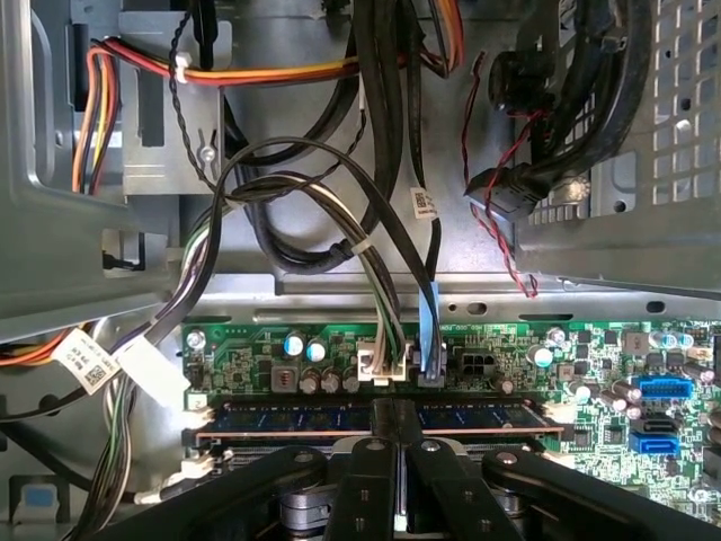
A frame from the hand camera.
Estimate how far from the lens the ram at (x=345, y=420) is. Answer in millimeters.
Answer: I'd estimate 181 mm.
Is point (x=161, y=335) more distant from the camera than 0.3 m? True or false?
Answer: false
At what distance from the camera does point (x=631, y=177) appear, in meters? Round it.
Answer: The camera is 0.12 m from point (x=631, y=177).
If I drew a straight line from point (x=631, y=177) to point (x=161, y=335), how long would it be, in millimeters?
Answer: Best guess: 157 mm.
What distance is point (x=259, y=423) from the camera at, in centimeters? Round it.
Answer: About 17 cm.
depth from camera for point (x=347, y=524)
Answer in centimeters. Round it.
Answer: Somewhere near 8 cm.
